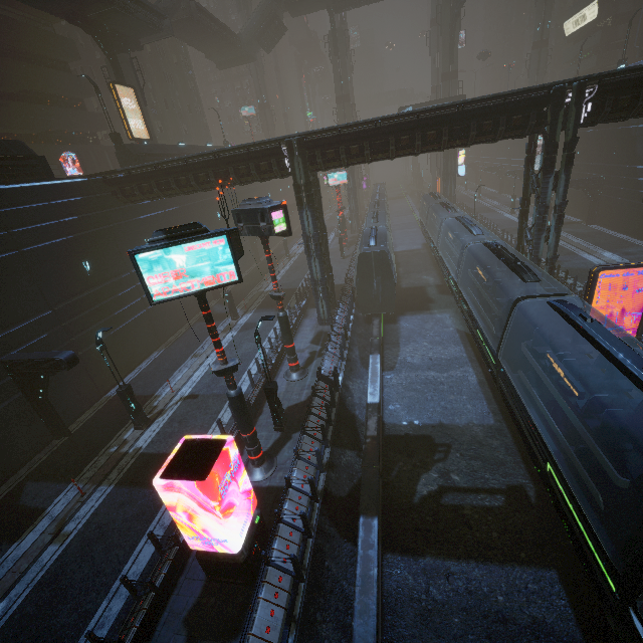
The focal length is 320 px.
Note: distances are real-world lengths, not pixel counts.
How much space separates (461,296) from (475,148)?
75.7m

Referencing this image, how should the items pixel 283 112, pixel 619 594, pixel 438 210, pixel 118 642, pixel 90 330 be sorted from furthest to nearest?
pixel 283 112 > pixel 438 210 > pixel 90 330 > pixel 118 642 > pixel 619 594

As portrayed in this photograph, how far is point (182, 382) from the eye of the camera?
773 inches

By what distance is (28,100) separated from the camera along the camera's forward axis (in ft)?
91.4

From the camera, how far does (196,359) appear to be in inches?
868

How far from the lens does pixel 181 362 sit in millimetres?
21938

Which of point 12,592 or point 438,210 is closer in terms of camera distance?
point 12,592

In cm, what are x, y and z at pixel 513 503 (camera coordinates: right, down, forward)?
(677, 642, 1131)

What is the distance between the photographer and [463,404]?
1589 cm

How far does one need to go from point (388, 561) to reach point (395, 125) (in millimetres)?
18896

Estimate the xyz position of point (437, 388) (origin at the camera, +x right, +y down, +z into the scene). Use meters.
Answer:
(6.21, 3.58, 17.22)

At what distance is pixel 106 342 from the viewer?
65.8 feet

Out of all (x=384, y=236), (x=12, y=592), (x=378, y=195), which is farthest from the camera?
(x=378, y=195)

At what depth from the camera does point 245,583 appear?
9320 millimetres

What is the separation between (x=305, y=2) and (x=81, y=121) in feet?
106

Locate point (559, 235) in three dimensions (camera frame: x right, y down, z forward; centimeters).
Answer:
(1346, -487, 1822)

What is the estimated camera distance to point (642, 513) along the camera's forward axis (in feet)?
26.7

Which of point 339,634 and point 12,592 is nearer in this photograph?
point 339,634

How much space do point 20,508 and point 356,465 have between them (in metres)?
13.8

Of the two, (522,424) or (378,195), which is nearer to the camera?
(522,424)

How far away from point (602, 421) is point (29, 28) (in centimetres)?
4562

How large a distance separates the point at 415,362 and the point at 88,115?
38.9 m

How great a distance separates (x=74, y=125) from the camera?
30.5m
